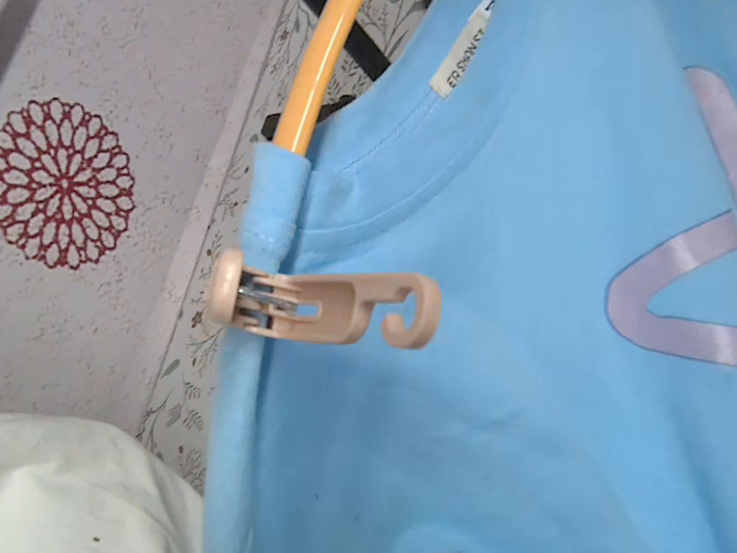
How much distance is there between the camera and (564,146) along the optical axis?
209 millimetres

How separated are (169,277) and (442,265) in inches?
23.44

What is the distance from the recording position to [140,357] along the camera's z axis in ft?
2.29

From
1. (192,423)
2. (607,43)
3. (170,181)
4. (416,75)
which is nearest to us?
(416,75)

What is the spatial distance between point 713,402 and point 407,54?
5.55 inches

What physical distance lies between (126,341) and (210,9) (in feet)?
1.27

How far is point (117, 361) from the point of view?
26.73 inches

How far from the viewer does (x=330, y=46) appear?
174 millimetres

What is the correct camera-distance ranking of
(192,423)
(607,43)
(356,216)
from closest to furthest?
(356,216), (607,43), (192,423)

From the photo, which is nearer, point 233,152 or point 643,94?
point 643,94

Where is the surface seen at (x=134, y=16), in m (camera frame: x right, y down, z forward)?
(-0.262, -0.270, 0.692)

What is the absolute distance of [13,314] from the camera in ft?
1.96

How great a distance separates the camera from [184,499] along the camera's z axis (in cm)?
42.9

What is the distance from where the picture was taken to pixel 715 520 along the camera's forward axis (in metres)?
0.21

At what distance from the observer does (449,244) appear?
18.8 centimetres

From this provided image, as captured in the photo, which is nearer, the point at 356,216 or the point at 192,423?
the point at 356,216

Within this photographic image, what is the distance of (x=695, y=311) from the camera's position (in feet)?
0.72

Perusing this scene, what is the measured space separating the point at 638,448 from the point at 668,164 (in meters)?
0.09

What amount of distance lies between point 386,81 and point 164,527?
0.33 metres

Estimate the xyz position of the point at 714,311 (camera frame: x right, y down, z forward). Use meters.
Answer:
(0.112, 0.011, 0.223)

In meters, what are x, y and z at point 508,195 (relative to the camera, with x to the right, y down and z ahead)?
(0.041, -0.023, 0.200)

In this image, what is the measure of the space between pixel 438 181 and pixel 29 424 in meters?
0.30

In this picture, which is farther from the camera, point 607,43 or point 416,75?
point 607,43
